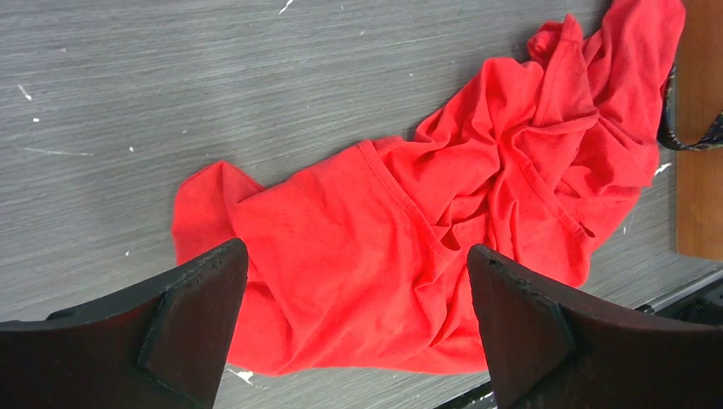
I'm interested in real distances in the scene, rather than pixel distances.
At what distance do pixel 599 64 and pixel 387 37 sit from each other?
0.213m

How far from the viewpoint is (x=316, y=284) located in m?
0.267

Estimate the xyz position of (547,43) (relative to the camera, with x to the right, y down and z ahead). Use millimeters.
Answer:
(163, -144, 320)

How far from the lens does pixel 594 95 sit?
354 millimetres

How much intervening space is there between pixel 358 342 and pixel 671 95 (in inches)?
17.78

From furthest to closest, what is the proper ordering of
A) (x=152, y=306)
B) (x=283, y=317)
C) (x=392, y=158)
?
(x=392, y=158), (x=283, y=317), (x=152, y=306)

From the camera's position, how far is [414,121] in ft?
1.056

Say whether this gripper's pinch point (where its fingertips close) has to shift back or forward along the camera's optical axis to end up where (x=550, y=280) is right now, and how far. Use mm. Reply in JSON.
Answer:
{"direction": "back", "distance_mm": 49}

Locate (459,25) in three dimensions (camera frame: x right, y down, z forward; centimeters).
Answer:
(8.8, -16.4, 33.1)

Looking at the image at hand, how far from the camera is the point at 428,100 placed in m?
0.325

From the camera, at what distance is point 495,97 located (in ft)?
1.020

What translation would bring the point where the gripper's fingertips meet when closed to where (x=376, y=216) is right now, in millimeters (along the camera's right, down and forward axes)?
(14, -11, 134)

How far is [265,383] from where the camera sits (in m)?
0.293

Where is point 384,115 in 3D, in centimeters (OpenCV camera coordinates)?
(2.0, -7.8, 31.3)

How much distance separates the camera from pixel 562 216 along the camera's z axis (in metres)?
0.321

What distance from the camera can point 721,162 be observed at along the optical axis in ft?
1.300

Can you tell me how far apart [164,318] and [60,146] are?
22.7 centimetres

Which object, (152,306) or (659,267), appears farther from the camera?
(659,267)

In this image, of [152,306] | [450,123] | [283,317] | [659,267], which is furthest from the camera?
[659,267]

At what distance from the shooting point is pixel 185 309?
9.6 cm

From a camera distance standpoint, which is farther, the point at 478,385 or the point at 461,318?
the point at 478,385

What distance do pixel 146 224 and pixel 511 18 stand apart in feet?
1.196

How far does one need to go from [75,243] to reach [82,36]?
138mm

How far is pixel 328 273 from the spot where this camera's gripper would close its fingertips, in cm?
12.7

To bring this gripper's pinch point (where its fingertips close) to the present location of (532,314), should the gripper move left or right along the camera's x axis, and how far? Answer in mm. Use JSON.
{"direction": "right", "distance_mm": 46}

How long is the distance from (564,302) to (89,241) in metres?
0.284

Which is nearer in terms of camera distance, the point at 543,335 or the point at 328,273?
the point at 543,335
